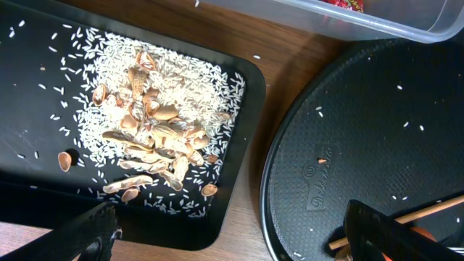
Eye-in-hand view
fingertips to the black tray at pixel [42, 206] under 17 inches?
yep

